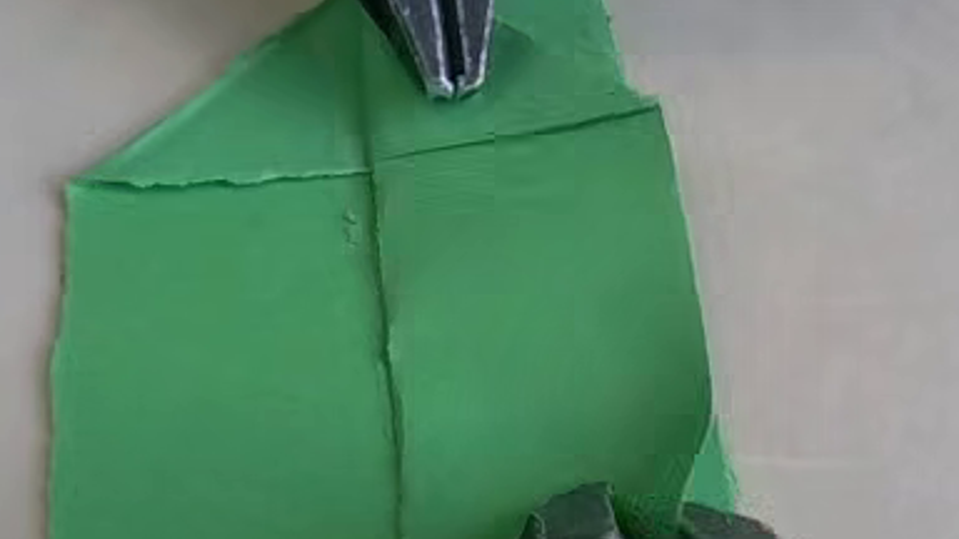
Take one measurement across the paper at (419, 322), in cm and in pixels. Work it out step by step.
Real size: about 7.4 cm
Endpoints: (53, 389), (690, 274)
Size in pixels = sqrt((690 - 53)^2 + (389 - 274)^2) = 647 px
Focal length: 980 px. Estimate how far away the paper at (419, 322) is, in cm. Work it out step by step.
Distance from the camera = focal length * real size / size in pixels = 980 * 7.4 / 647 = 11.2 cm
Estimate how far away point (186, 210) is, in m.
0.119
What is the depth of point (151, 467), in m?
0.104
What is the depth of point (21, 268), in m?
0.113
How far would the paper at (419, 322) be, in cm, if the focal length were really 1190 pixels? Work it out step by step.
Distance from the camera = focal length * real size / size in pixels = 1190 * 7.4 / 647 = 13.6 cm
